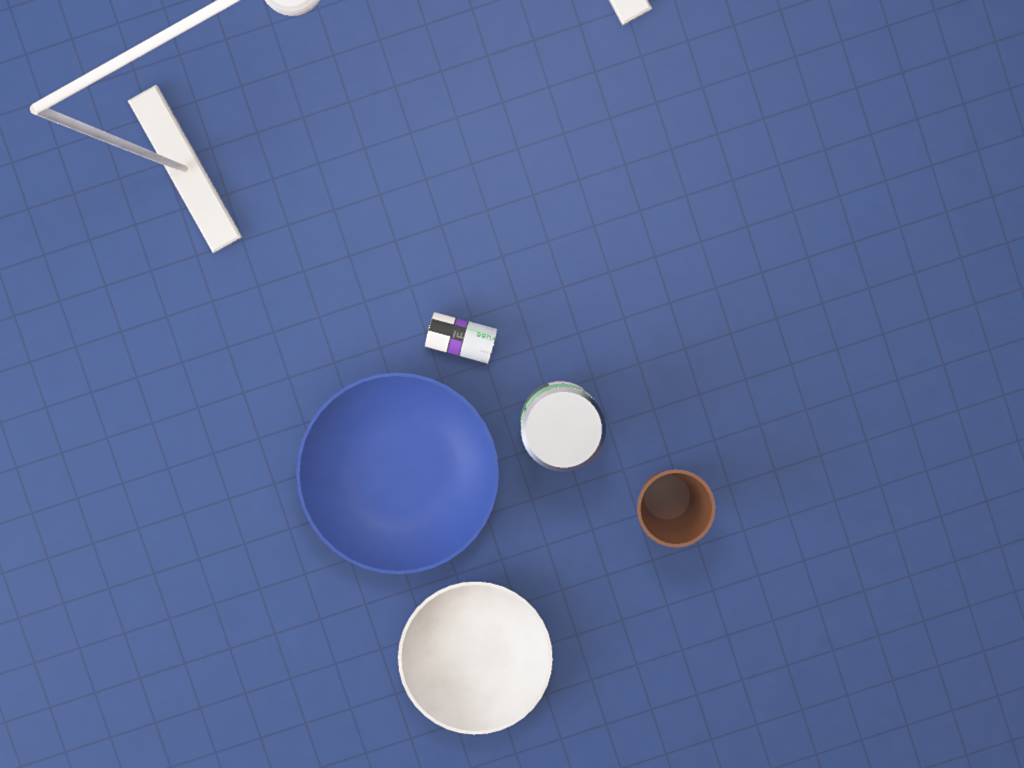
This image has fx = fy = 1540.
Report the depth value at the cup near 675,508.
145 cm
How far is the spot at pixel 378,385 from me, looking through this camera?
142 cm
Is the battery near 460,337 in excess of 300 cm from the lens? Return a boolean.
False
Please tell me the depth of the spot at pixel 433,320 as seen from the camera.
141 cm
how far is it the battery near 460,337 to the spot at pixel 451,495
15 cm
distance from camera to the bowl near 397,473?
145 cm
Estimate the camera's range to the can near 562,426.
134 cm
